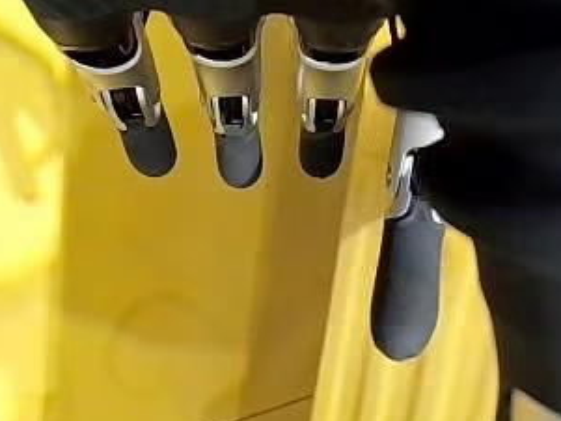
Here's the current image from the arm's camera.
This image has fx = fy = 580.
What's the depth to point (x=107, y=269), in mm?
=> It's 411 mm away.
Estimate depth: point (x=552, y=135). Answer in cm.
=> Around 5.0 cm.
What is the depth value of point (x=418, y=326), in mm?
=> That's 114 mm.
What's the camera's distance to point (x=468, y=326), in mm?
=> Estimated at 118 mm.
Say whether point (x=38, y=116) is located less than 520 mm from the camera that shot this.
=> Yep
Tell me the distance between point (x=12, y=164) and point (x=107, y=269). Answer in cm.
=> Roughly 9.3 cm in a straight line.
